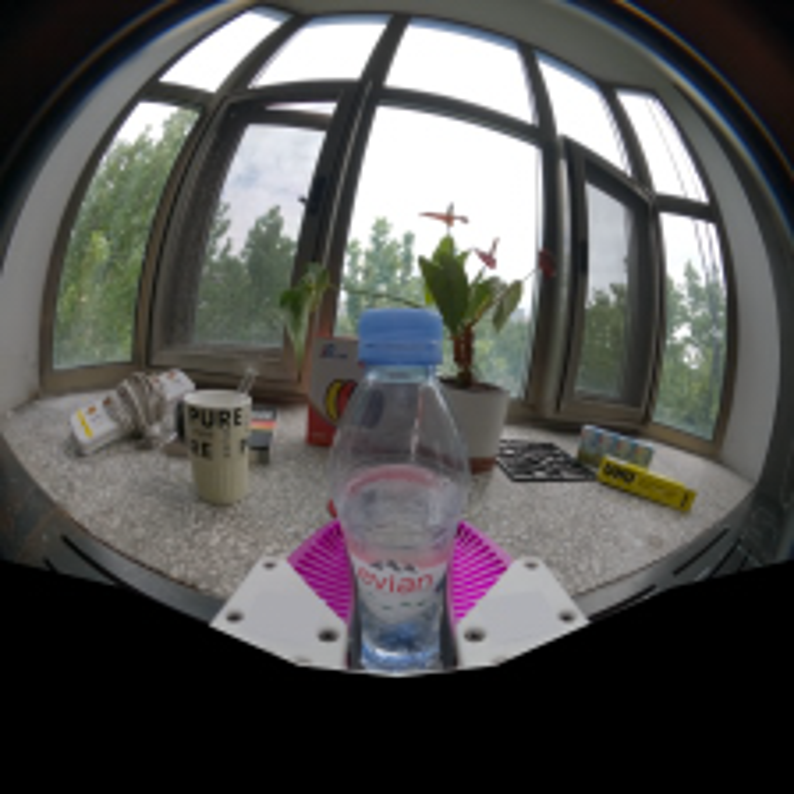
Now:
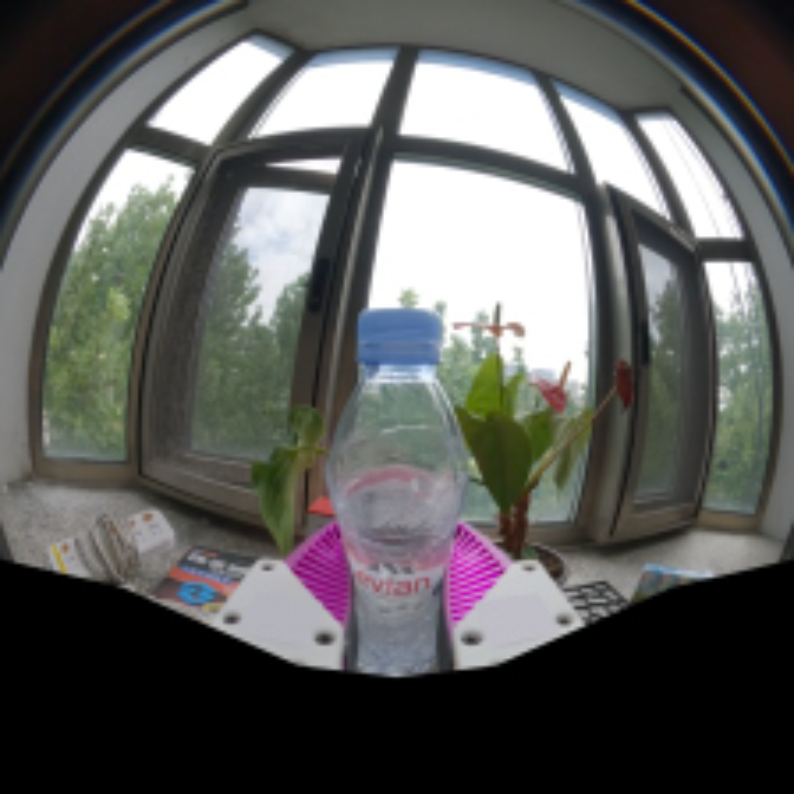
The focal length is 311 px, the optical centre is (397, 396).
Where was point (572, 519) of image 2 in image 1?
[522, 397]
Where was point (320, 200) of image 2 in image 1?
[316, 135]
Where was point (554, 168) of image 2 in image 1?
[521, 120]
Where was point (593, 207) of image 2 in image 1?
[550, 153]
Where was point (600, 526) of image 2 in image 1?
[547, 407]
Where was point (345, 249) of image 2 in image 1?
[338, 170]
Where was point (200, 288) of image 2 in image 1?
[208, 204]
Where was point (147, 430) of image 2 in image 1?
[156, 324]
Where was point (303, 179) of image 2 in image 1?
[301, 118]
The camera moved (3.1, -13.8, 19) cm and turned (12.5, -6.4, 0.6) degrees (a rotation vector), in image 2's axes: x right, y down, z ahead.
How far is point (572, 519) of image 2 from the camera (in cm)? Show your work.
Match in image 1: (522, 397)
Lens distortion: too large to triangulate
Depth by eye ≈ 71.9 cm
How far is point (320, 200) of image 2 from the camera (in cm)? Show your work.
Match in image 1: (316, 135)
Lens distortion: too large to triangulate
Depth by eye ≈ 72.1 cm
